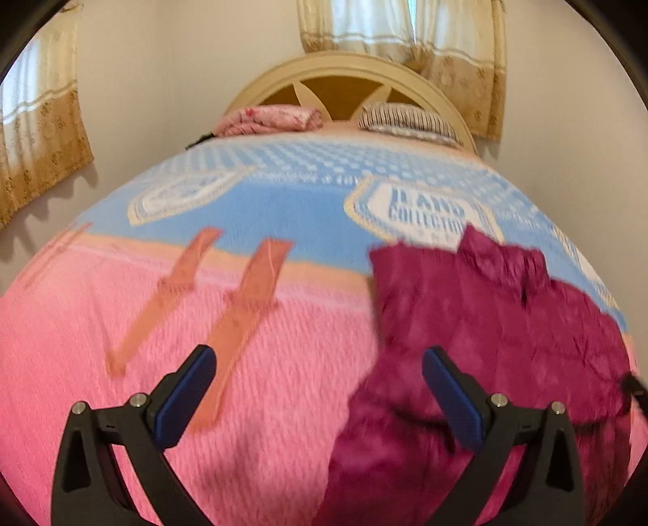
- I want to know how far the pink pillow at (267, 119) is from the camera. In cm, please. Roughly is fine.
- about 107 cm
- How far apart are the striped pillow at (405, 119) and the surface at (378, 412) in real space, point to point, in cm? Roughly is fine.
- about 147 cm
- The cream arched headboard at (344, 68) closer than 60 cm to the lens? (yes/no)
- no
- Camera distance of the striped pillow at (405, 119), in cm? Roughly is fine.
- about 114 cm
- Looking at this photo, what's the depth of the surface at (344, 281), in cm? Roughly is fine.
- about 29 cm
